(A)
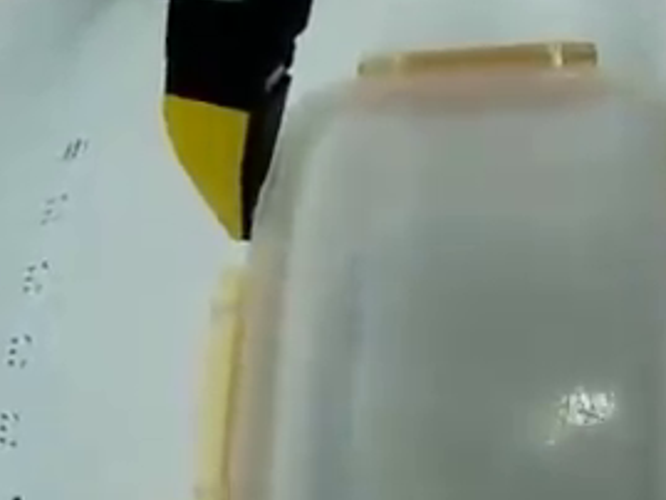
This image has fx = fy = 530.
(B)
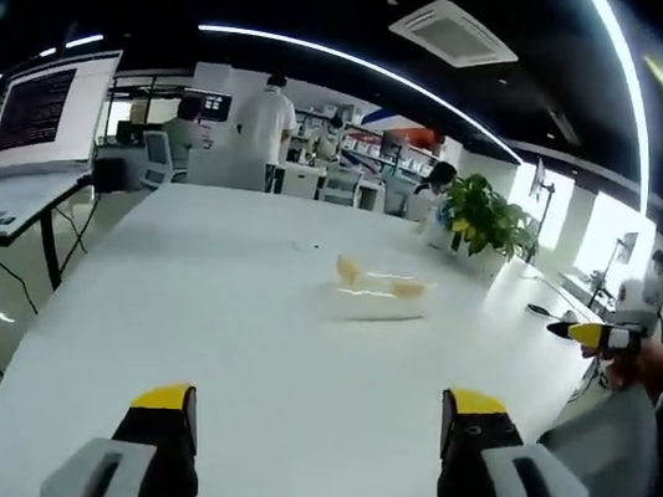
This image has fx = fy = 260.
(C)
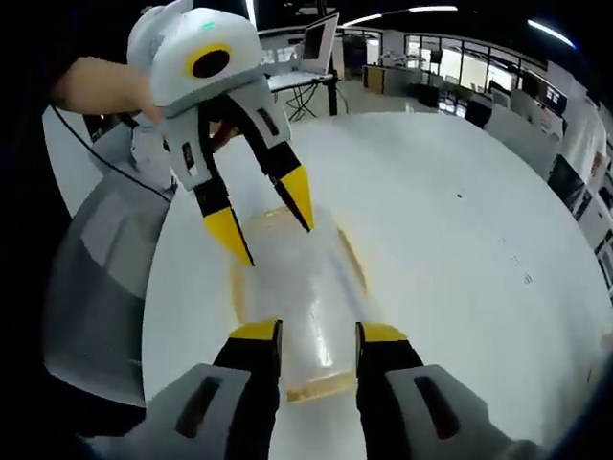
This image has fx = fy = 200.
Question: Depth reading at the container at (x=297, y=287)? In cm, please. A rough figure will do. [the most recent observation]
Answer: 24 centimeters.

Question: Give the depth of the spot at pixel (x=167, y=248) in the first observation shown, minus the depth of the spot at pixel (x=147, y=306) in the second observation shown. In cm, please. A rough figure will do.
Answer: -5 centimeters.

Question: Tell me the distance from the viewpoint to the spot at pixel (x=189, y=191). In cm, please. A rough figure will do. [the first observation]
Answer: 25 centimeters.

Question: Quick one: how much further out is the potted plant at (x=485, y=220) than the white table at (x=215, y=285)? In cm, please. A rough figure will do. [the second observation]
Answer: 37 centimeters.

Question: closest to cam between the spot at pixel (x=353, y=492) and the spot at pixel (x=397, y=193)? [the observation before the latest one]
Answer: The spot at pixel (x=353, y=492).

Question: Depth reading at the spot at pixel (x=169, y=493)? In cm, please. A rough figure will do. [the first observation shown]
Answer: 19 centimeters.

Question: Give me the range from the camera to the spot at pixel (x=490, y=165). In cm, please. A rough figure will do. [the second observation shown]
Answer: 613 centimeters.

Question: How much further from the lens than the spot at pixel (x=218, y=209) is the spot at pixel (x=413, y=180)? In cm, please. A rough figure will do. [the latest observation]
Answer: 22 centimeters.

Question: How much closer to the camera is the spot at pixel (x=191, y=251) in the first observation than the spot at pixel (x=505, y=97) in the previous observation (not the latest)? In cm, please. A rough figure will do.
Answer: 304 centimeters.

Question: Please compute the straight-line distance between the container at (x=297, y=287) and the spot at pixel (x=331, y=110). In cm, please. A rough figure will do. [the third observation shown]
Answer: 82 centimeters.

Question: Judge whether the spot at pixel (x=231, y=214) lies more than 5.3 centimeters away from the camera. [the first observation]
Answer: Yep.

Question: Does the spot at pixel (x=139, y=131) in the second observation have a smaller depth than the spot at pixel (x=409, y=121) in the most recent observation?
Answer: Nope.

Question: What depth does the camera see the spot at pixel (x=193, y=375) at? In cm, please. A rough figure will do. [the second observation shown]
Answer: 22 centimeters.

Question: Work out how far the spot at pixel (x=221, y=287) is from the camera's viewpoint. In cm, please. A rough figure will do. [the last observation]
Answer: 24 centimeters.

